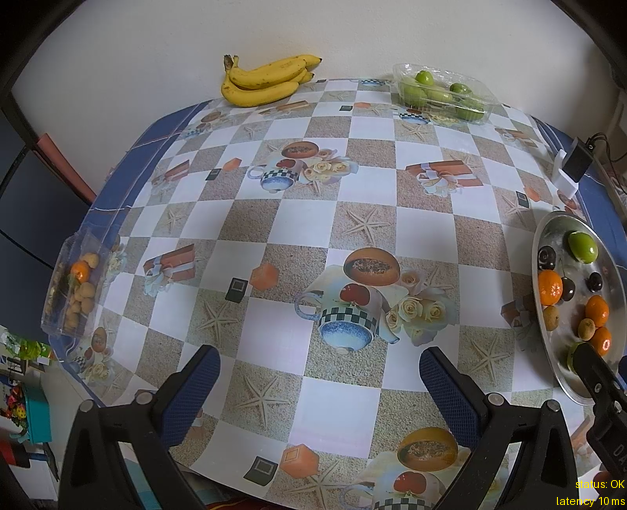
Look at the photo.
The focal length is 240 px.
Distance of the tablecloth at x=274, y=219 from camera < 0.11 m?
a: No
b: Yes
a
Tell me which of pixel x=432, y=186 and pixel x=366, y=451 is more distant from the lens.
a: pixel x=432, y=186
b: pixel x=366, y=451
a
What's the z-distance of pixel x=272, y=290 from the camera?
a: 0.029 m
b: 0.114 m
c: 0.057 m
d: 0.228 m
d
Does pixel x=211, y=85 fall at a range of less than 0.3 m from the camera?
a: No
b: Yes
a
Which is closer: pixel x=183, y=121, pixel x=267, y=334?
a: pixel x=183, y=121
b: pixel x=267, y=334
b
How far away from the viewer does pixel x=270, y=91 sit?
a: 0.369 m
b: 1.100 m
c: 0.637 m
a
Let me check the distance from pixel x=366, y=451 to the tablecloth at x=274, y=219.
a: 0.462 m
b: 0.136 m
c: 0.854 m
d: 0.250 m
d
